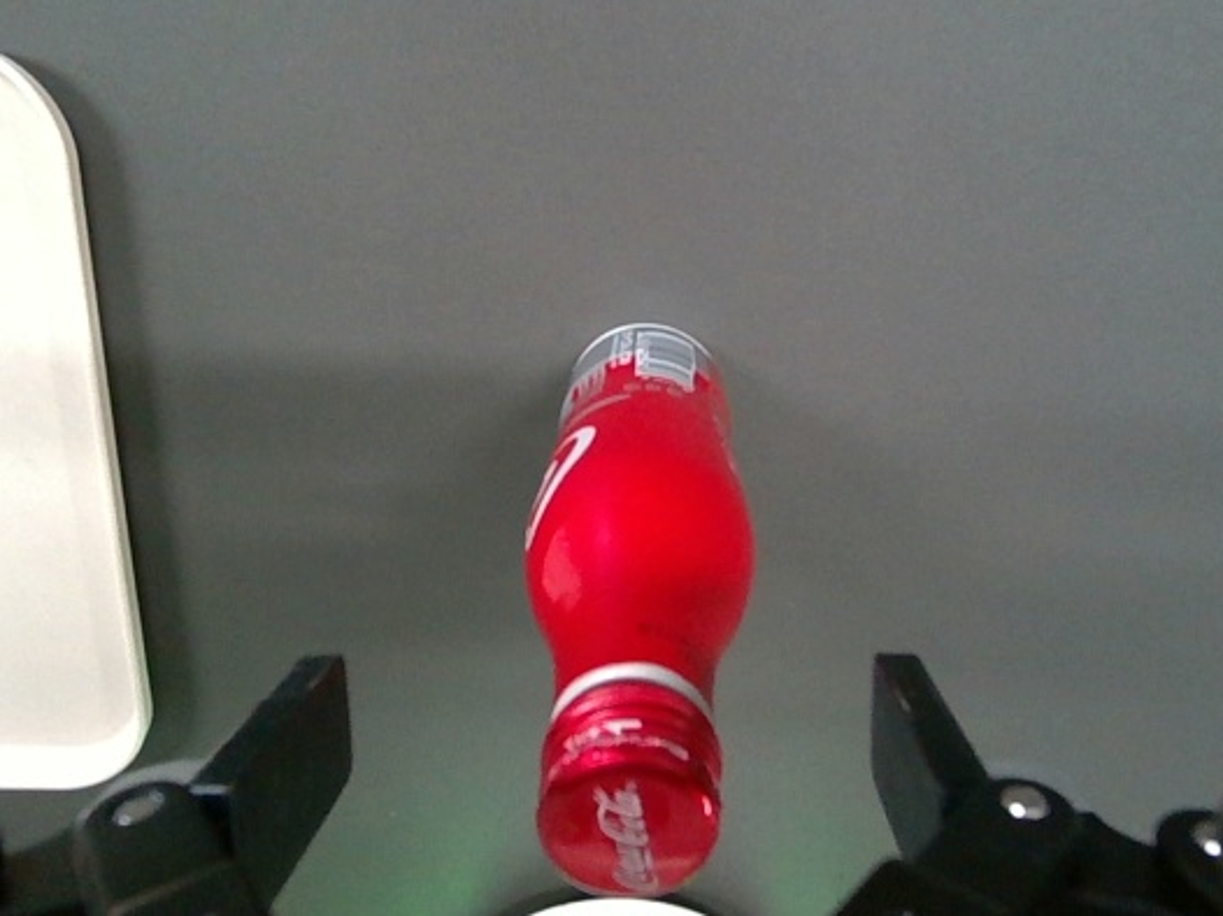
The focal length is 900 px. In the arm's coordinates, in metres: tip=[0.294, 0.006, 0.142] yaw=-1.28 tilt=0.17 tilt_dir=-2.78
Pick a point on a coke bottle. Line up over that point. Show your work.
Coke bottle: pixel (633, 596)
Spot straight below the gripper: (600, 671)
Gap right in the picture ≈ 0.006 m
Gap up in the picture ≈ 0.009 m
Picture right, in the arm's axes = (cos(yaw), sin(yaw)) = (cos(-1.28), sin(-1.28)) = (0.287, -0.958)
Picture up, in the arm's axes = (-sin(yaw), cos(yaw)) = (0.958, 0.287)
Move = gap right × picture right + gap up × picture up = 0.006 × (0.287, -0.958) + 0.009 × (0.958, 0.287) = (0.010, -0.003) m
Goal = tip + move = (0.294, 0.006) + (0.010, -0.003) = (0.304, 0.003) m
Distance to move = √(0.010² + (-0.003)²) = 0.010 m
Lined up to begin with (within 0.02 m)? 0.010 < 0.02, so yes
